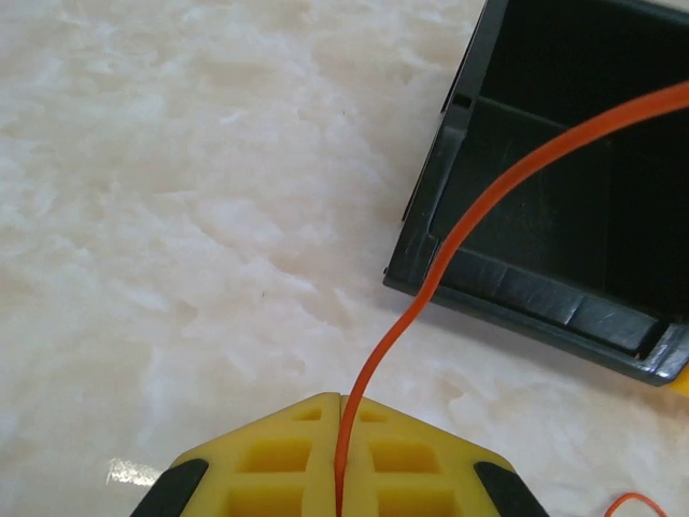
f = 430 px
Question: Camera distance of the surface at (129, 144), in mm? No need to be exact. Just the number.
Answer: 233

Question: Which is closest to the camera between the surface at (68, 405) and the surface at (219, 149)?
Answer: surface at (68, 405)

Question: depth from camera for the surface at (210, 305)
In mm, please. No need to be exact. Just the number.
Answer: 192

